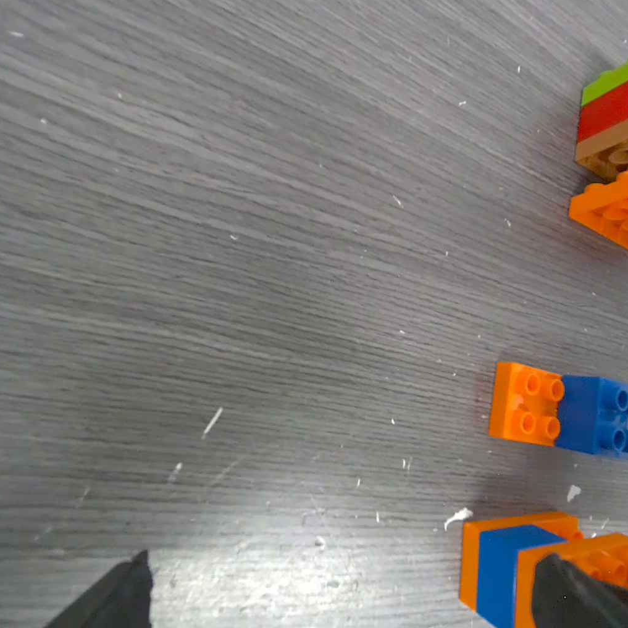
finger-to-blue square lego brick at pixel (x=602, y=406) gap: 145 millimetres.
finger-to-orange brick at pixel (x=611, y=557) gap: 127 millimetres.
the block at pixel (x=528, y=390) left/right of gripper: Right.
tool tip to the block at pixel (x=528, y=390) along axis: 92 millimetres.
